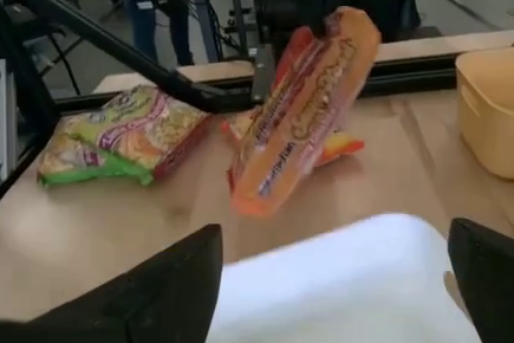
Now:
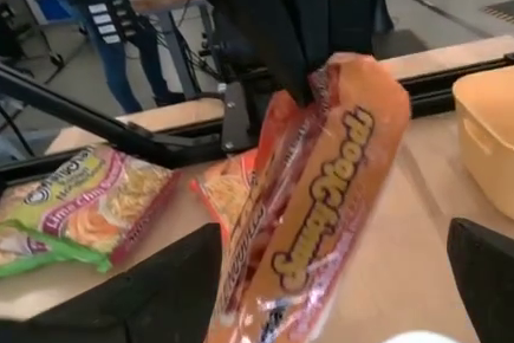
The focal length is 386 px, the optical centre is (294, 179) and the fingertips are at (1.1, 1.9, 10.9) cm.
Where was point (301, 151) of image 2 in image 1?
[312, 61]
